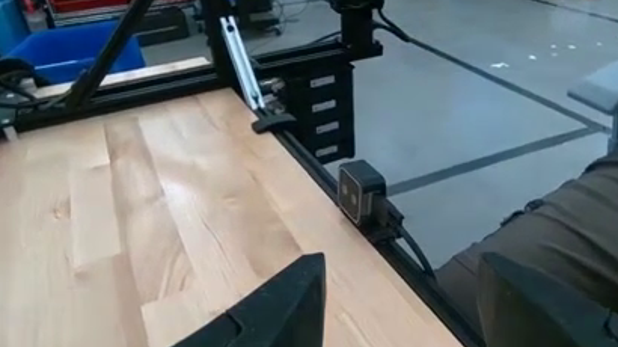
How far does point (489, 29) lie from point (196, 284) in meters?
3.993

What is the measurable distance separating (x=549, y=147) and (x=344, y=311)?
2.156 metres

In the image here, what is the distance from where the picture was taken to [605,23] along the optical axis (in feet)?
12.415

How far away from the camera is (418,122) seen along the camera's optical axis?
8.350ft

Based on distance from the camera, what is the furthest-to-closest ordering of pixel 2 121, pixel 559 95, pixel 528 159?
pixel 559 95 > pixel 528 159 > pixel 2 121

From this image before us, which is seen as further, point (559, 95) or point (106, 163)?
point (559, 95)

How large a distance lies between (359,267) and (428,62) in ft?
10.279

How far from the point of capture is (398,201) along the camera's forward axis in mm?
1959

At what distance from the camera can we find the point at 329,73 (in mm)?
860

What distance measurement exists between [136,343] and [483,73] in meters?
3.055

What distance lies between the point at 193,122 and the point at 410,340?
0.468 meters

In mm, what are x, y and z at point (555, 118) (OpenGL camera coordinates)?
(1292, 290, -2445)

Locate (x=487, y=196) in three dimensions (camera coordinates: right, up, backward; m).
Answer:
(0.724, -0.094, -1.911)

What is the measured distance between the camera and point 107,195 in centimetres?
55.2

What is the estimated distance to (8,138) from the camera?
70.1 centimetres

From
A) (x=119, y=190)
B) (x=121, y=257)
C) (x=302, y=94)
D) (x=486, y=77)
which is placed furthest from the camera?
(x=486, y=77)

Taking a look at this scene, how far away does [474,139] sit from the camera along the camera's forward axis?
233.6 centimetres

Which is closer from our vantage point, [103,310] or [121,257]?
[103,310]

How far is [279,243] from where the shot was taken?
1.480 ft

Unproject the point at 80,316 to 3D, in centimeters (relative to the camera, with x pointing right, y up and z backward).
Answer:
(-17.8, -11.2, -39.8)

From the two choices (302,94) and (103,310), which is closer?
(103,310)

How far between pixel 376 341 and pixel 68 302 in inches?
9.96

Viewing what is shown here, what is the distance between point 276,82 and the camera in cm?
83.3
